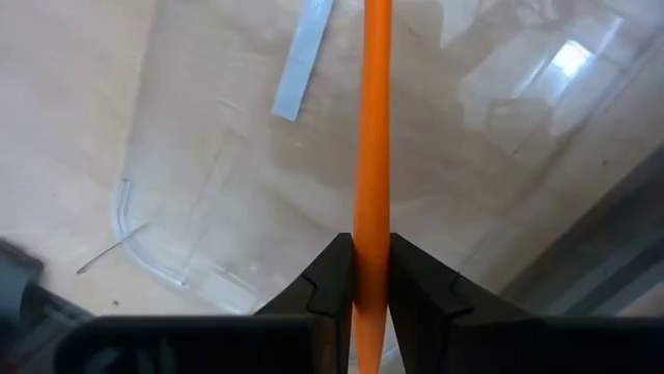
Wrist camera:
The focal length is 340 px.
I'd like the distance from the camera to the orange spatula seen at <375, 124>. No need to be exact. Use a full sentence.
In this image, the depth of the orange spatula seen at <375, 124> is roughly 88 mm.
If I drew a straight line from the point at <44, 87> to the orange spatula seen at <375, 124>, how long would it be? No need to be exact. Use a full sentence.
Measured point to point, the point at <44, 87> and the orange spatula seen at <375, 124> are 142 mm apart.
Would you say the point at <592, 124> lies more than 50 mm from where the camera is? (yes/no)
yes
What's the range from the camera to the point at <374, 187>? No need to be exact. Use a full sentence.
Looking through the camera, the point at <374, 187> is about 87 mm away.
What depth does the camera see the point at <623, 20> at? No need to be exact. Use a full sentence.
The range from the camera to the point at <623, 20> is 97 mm.
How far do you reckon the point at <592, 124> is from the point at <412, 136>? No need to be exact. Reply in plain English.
Straight-line distance, the point at <592, 124> to the point at <412, 136>: 58 mm.
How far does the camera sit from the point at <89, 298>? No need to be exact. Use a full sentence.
The point at <89, 298> appears at a camera distance of 190 mm.
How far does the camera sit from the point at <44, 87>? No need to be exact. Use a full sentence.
The estimated depth of the point at <44, 87> from the camera is 138 mm.
